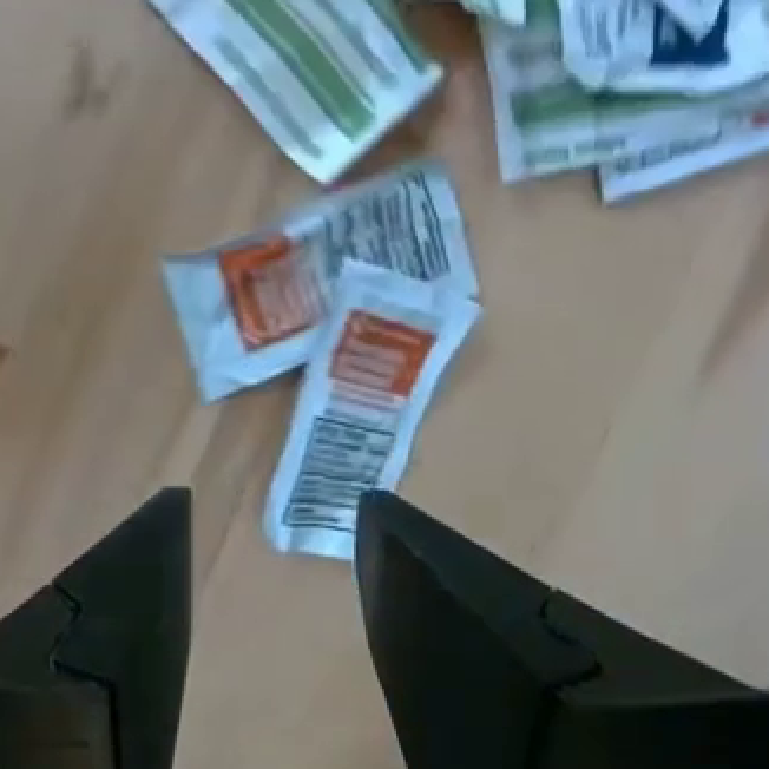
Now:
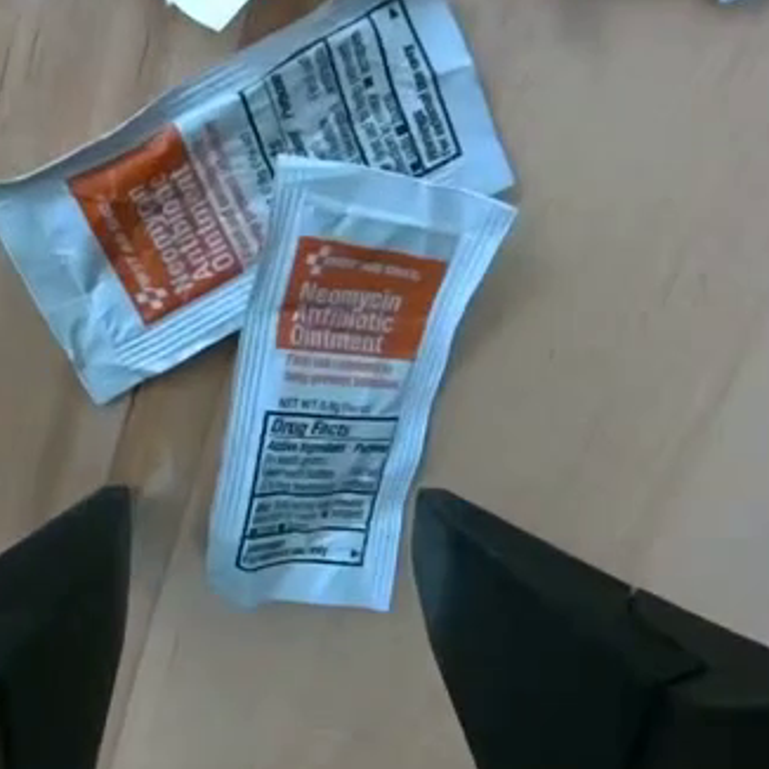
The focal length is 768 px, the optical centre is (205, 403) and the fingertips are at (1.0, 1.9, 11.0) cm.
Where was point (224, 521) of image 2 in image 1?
[279, 488]
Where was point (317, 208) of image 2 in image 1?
[363, 293]
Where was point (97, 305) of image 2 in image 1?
[219, 336]
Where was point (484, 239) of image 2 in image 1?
[460, 324]
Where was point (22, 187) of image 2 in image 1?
[188, 258]
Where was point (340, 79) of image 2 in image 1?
[383, 217]
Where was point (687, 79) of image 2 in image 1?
[585, 240]
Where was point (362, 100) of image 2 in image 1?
[393, 230]
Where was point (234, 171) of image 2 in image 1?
[313, 263]
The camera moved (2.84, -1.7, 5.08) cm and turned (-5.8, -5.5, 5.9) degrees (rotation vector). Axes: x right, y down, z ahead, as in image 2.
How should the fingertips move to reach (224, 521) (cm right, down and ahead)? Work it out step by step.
Same point in image 1: (279, 488)
Lens distortion: small
Without the rotation = (279, 488) rotated by (5.8, 5.5, -5.9) degrees = (358, 399)
Disparity in x = 358 - 224 = 134 px
Pixels from centre = 358 - 205 = 153 px
Depth = (focal length × move right - pixels from centre × move ahead) / disparity = (768 × 2.84 - 153 × 5.08) / 134 = (2181.12 - 777.24) / 134 = 1403.88 / 134 = 10.5 cm
Right of the camera = (x - centre x) × depth / focal length = (224 - 205) × 10.5 / 768 = 0.3 cm
Down from the camera = (y - centre y) × depth / focal length = (521 - 403) × 10.5 / 768 = 1.6 cm
Offset = (right, down, depth) - fingertips = (0.3, 1.6, 10.5) - (1.0, 1.9, 11.0) = (-0.7, -0.3, -0.5) cm
Between the fingers? yes
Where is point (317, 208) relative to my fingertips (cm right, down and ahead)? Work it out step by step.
Same point in image 1: (363, 293)
Lens distortion: small
Without the rotation = (363, 293) rotated by (5.8, 5.5, -5.9) degrees = (429, 188)
Disparity in x = 429 - 317 = 112 px
Pixels from centre = 429 - 205 = 224 px
Depth = (focal length × move right - pixels from centre × move ahead) / disparity = (768 × 2.84 - 224 × 5.08) / 112 = (2181.12 - 1137.92) / 112 = 1043.2 / 112 = 9.3 cm
Right of the camera = (x - centre x) × depth / focal length = (317 - 205) × 9.3 / 768 = 1.4 cm
Down from the camera = (y - centre y) × depth / focal length = (208 - 403) × 9.3 / 768 = -2.4 cm
Offset = (right, down, depth) - fingertips = (1.4, -2.4, 9.3) - (1.0, 1.9, 11.0) = (0.4, -4.3, -1.7) cm
Between the fingers? no
